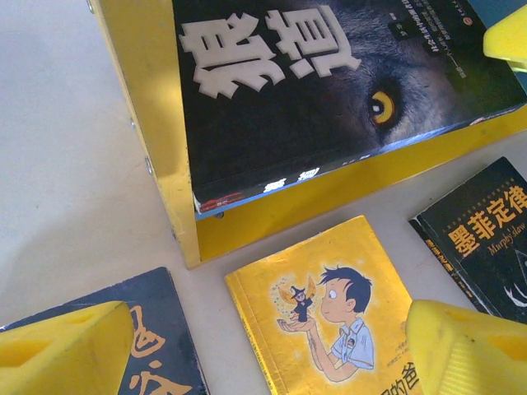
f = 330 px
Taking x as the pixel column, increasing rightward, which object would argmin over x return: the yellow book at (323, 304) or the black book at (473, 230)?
the yellow book
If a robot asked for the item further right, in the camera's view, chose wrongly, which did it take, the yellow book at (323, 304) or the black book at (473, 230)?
the yellow book
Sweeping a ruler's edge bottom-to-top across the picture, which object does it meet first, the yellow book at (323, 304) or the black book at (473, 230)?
the yellow book
